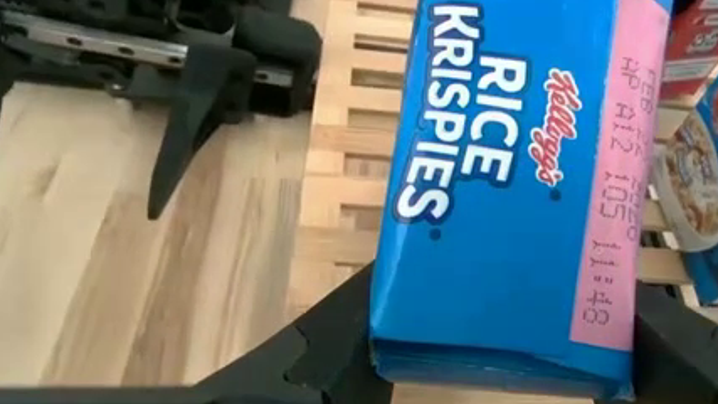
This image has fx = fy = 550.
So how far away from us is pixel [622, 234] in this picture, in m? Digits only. 0.075
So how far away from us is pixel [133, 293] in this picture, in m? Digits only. 0.380
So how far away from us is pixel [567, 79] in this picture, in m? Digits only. 0.077
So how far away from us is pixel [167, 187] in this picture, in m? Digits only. 0.244
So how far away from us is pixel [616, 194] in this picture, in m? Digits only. 0.075
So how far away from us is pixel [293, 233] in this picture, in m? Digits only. 0.417
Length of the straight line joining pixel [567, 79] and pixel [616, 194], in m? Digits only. 0.019
